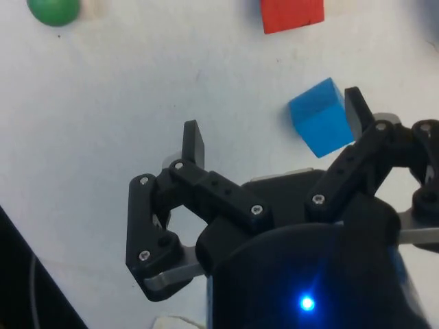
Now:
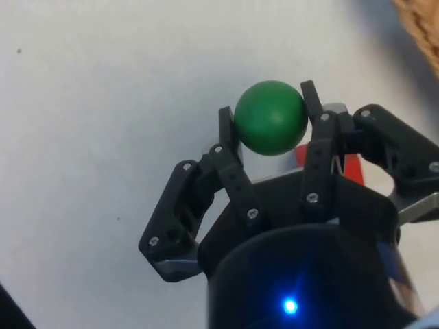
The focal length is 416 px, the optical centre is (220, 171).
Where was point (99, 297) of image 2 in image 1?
[41, 135]
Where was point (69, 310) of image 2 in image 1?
[9, 148]
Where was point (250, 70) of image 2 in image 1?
out of view
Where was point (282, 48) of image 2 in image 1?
out of view
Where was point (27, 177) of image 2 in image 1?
out of view
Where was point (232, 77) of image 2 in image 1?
out of view
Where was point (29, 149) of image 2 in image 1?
out of view
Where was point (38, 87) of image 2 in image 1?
out of view
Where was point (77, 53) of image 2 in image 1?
out of view
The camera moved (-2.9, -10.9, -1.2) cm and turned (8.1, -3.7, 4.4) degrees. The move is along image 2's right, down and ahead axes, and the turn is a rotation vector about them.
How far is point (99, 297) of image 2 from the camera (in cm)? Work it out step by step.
Same point in image 1: (41, 135)
Lens distortion: small
Without the rotation = (41, 135) rotated by (-8.1, 3.7, -4.4) degrees = (72, 207)
Parallax in y = 207 - 297 = -90 px
Pixels from centre = 207 - 171 = 36 px
Depth = (focal length · move down - pixels from centre · move ahead) / parallax = (416 · (-10.9) - 36 · (-1.2)) / (-90) = (-4534.4 - (-43.2)) / (-90) = -4491.2 / (-90) = 49.9 cm
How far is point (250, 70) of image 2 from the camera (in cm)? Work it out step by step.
Same point in image 1: out of view, so can't triangulate
Estimated depth ≈ 35.4 cm
